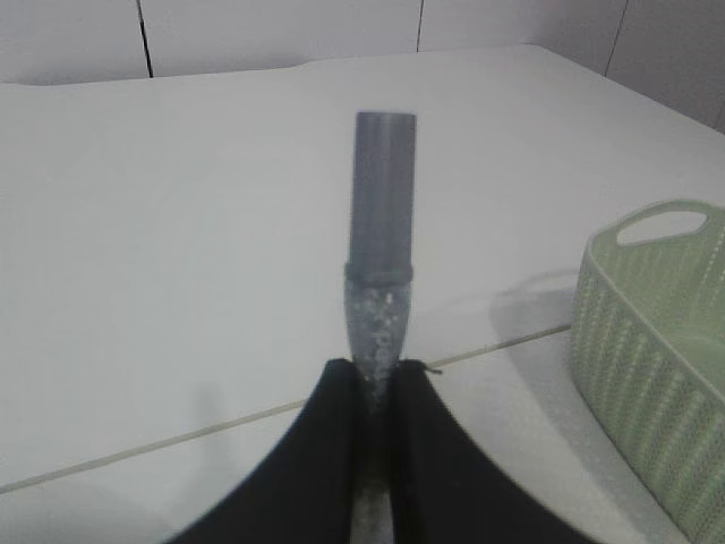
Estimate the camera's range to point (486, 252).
0.459 meters
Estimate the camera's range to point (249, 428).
0.311 meters
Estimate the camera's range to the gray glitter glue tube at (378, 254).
0.109 meters
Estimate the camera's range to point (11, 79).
0.714 meters
